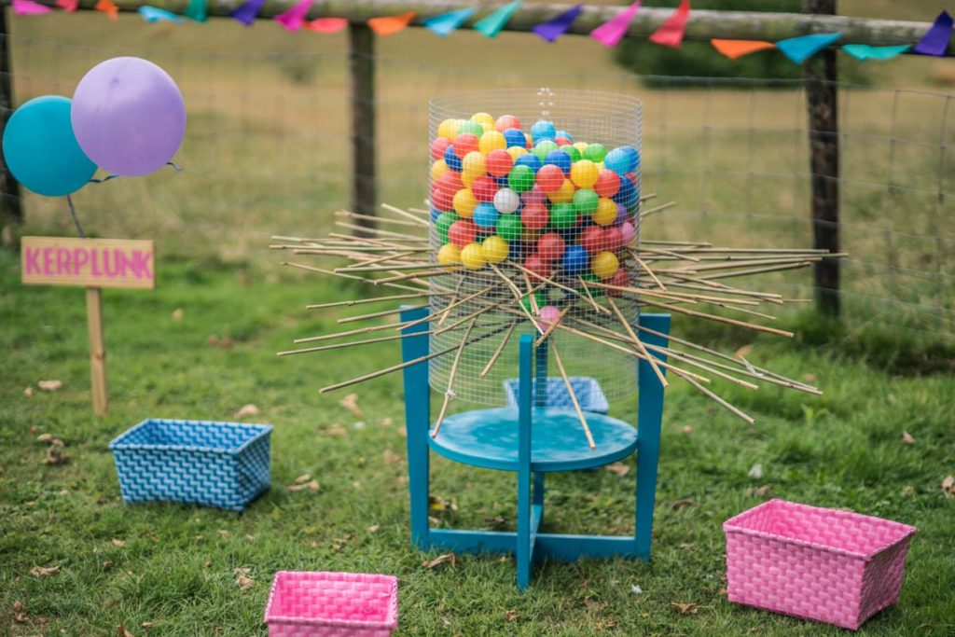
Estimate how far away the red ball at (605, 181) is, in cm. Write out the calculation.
Opposite edges: (607, 168), (607, 198)
Real span ≈ 10.2 cm
Apparent span = 198 - 168 = 30 px
Focal length ≈ 1050 px
Distance from the camera = focal length × real span / apparent span = 1050 × 10.2 / 30 = 357.0 cm
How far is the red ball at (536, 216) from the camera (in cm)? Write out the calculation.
Opposite edges: (520, 216), (549, 216)
Real span ≈ 9.9 cm
Apparent span = 549 - 520 = 29 px
Distance from the camera = focal length × real span / apparent span = 1050 × 9.9 / 29 = 358.4 cm
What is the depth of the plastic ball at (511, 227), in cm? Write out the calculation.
Opposite edges: (509, 214), (509, 241)
Real span ≈ 9.5 cm
Apparent span = 241 - 214 = 27 px
Distance from the camera = focal length × real span / apparent span = 1050 × 9.5 / 27 = 369.4 cm
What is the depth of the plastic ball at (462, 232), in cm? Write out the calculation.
Opposite edges: (448, 234), (476, 234)
Real span ≈ 10.3 cm
Apparent span = 476 - 448 = 28 px
Distance from the camera = focal length × real span / apparent span = 1050 × 10.3 / 28 = 386.2 cm
